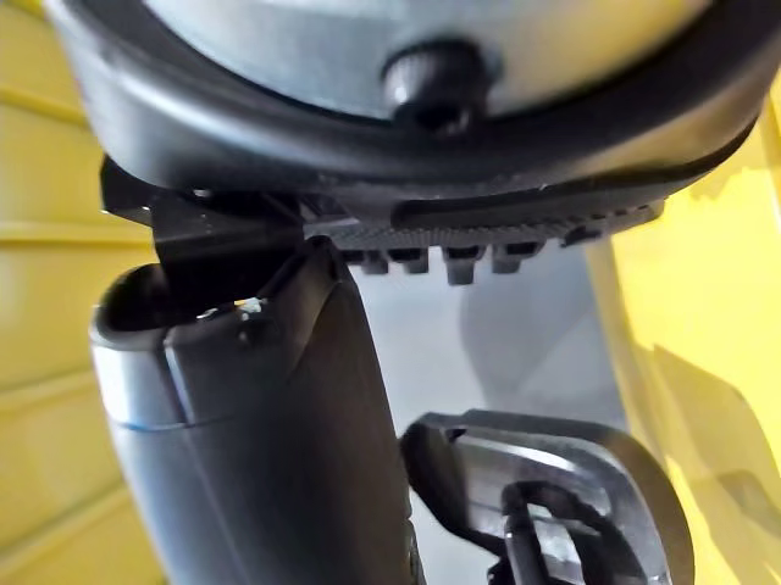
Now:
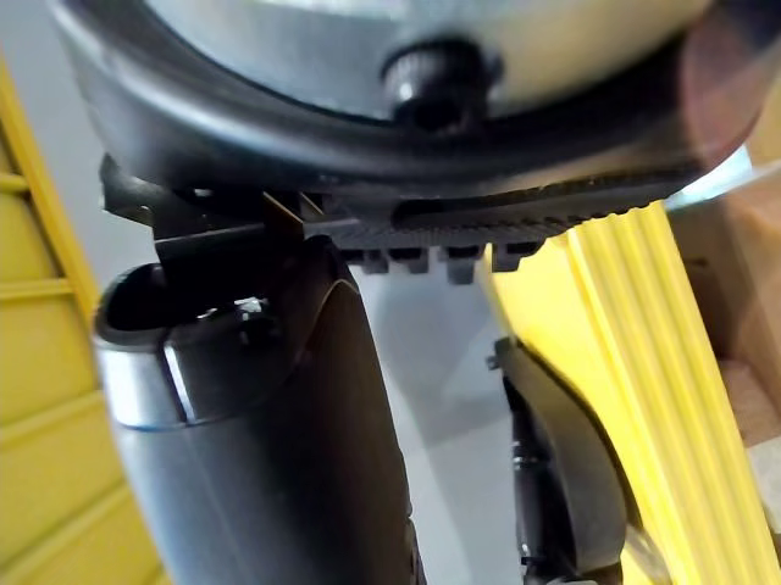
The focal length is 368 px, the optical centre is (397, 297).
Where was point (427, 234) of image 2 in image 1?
on the gripper
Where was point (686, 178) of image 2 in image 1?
on the gripper
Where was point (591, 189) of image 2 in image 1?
on the gripper
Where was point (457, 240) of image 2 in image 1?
on the gripper
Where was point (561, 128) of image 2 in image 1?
on the gripper
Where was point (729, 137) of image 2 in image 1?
on the gripper
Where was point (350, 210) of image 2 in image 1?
on the gripper
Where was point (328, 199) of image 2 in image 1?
on the gripper
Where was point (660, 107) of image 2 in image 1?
on the gripper
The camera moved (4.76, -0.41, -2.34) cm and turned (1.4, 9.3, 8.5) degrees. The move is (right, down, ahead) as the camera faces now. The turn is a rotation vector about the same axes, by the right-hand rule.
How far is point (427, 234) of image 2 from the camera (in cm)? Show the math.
Match in image 1: it moves with the camera, so can't triangulate
Estimated depth ~ 9.0 cm
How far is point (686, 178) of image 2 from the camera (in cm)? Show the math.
Match in image 1: it moves with the camera, so can't triangulate
Estimated depth ~ 6.5 cm
